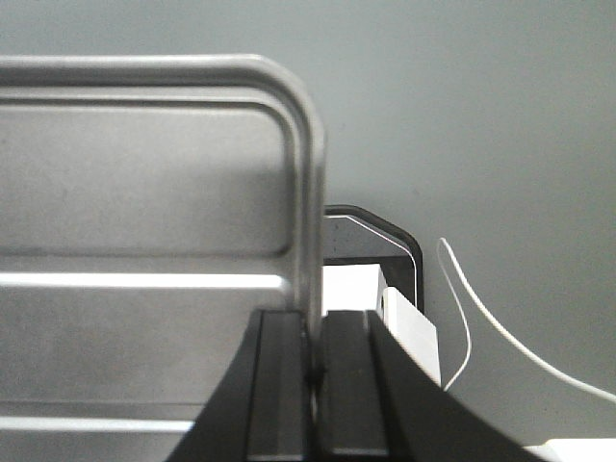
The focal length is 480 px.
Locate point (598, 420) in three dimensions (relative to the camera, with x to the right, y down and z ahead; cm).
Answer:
(75.0, 52.9, 123.2)

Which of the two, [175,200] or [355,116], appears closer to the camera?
[175,200]

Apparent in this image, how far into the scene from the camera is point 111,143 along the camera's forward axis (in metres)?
0.134

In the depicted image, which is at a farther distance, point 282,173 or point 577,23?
point 577,23

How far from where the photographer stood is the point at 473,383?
1181mm

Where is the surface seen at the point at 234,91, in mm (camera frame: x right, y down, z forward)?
(-19, -33, 127)

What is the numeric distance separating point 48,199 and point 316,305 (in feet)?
0.272

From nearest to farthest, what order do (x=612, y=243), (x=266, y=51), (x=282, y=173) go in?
(x=282, y=173) → (x=612, y=243) → (x=266, y=51)

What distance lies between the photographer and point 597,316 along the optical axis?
981 millimetres

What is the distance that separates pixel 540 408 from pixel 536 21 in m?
0.915

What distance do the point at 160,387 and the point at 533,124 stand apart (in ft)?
3.012

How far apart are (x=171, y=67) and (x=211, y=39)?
1.177m

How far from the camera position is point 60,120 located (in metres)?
0.134

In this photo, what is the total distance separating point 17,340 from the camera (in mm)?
149

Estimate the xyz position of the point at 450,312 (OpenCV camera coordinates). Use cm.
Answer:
(35.7, 24.1, 118.5)

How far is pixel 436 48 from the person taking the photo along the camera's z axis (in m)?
0.913

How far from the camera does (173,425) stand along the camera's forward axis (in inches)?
5.98

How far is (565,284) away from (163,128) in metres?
1.100

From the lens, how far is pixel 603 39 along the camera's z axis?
907 mm

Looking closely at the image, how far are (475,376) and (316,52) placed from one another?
856 millimetres

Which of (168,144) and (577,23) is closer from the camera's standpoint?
(168,144)

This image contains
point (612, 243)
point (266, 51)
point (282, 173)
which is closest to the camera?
point (282, 173)

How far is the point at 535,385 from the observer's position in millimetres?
1189
